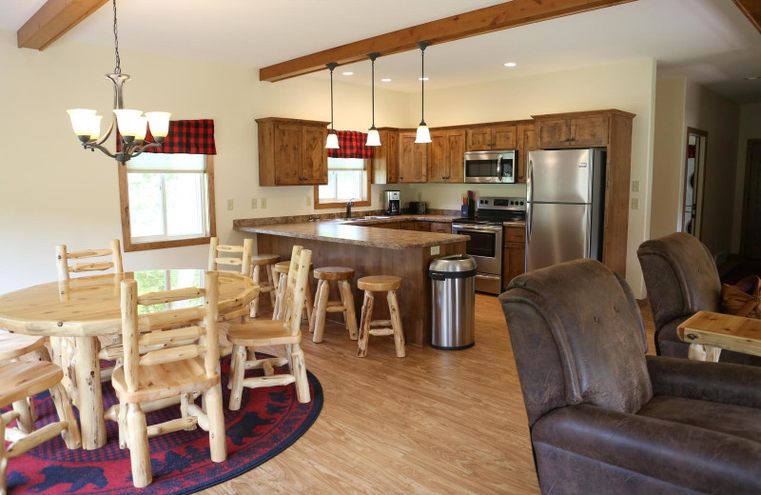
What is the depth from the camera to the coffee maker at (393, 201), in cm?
758.4
